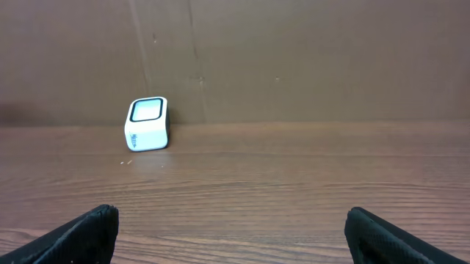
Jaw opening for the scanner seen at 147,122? Best guess: 94 mm.
